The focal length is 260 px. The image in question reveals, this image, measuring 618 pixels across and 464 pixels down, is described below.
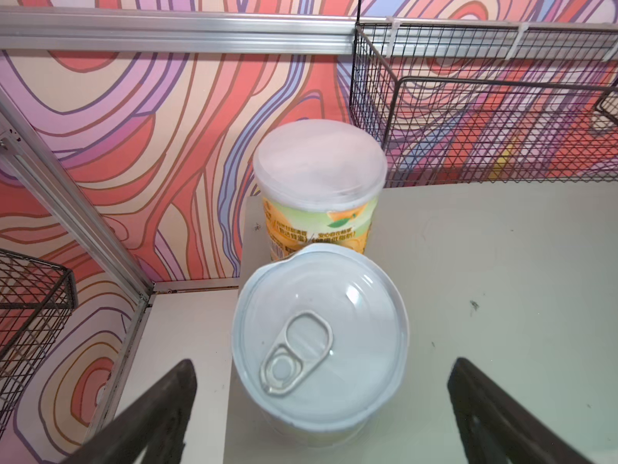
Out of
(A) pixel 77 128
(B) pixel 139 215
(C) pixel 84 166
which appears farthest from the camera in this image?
(B) pixel 139 215

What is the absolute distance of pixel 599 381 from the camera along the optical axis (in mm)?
148

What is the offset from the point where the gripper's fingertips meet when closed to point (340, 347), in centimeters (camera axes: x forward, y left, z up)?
(1.1, -0.9, 0.6)

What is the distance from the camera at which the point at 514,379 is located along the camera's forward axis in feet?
0.49

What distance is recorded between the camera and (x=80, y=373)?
1.555 feet

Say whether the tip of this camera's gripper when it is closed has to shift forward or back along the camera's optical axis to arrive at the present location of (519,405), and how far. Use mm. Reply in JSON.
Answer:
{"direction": "back", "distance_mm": 28}

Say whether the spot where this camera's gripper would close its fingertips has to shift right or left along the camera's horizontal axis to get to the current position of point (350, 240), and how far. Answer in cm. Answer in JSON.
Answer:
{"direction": "right", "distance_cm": 2.0}

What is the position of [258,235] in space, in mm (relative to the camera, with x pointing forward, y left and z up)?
(222, 42, -2)

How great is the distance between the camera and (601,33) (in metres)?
0.28

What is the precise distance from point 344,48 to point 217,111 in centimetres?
19.4

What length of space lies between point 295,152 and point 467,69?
0.35m

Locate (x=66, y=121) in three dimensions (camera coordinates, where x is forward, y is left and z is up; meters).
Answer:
(0.368, 0.327, 0.141)

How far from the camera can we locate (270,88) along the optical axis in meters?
0.36

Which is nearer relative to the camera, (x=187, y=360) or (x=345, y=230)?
(x=187, y=360)

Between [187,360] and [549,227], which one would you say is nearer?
[187,360]

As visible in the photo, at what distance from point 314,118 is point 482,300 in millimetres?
315

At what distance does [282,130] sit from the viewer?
0.16 metres

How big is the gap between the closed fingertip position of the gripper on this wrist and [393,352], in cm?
3.2

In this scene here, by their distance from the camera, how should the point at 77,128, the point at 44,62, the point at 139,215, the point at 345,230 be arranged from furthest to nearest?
the point at 139,215, the point at 77,128, the point at 44,62, the point at 345,230

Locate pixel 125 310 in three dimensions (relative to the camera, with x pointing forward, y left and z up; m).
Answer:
(0.588, 0.395, -0.157)

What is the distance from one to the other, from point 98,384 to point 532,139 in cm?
88.7

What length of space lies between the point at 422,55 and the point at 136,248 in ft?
1.95

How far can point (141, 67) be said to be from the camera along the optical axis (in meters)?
0.33

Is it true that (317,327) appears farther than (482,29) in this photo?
No

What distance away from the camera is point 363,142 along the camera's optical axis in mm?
155

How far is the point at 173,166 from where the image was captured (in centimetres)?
42.9

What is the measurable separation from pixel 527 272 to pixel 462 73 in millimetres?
289
